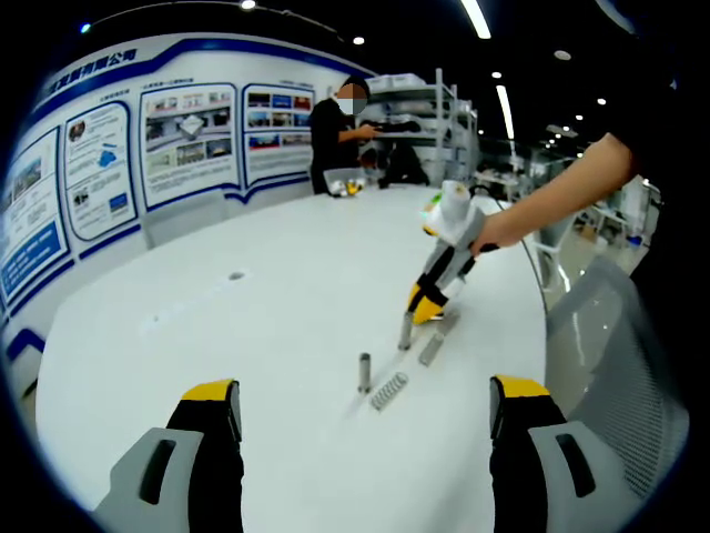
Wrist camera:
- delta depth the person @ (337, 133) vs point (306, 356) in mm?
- 1124 millimeters
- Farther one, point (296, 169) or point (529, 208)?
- Point (296, 169)
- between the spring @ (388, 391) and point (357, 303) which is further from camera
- Point (357, 303)
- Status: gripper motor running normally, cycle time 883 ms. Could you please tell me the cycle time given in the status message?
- The cycle time is 883 ms.
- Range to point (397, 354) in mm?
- 299 millimeters
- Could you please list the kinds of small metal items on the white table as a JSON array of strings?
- ["metal pin", "coil spring"]
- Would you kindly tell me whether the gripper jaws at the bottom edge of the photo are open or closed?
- The gripper jaws are open.
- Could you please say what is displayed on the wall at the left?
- Framed information panels with pictures and text are displayed on the wall.
